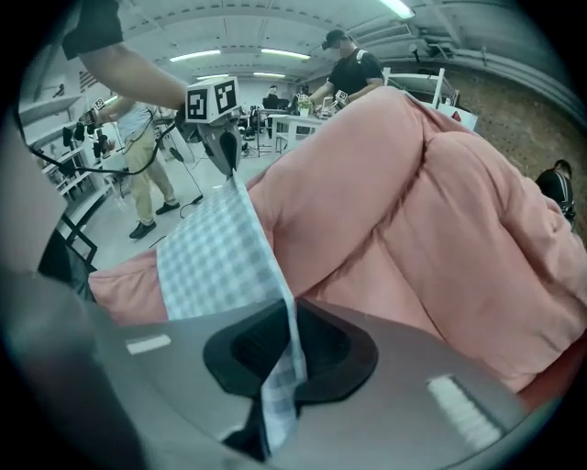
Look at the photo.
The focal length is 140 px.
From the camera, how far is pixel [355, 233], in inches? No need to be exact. 8 in
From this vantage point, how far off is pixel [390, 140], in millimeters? 161 mm
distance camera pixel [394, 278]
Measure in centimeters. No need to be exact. 19 cm
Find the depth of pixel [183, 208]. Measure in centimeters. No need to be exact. 121 cm
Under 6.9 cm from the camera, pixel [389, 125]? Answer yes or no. no
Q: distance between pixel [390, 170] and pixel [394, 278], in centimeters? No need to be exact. 17 cm
